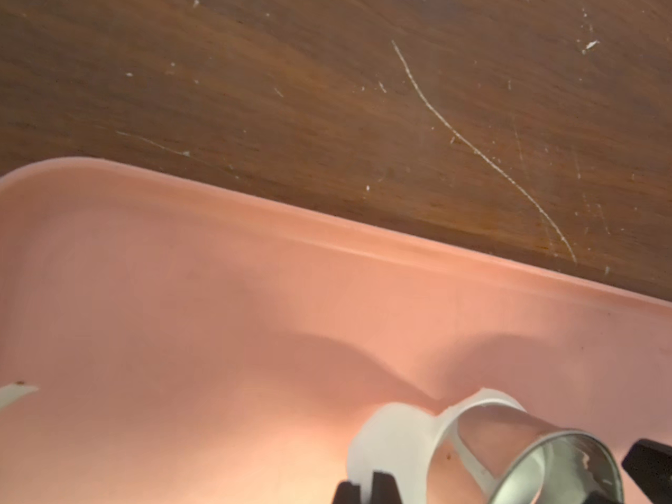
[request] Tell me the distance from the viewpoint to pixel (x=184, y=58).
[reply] Depth: 14.0cm.
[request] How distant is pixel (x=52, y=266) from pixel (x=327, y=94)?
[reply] Somewhere around 11.8cm.
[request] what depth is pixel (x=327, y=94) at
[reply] The depth is 15.7cm.
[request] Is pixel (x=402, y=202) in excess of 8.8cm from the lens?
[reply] yes
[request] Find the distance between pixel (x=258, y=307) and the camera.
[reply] Pixel (x=258, y=307) sits about 13.8cm away.
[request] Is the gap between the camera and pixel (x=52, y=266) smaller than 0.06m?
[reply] no
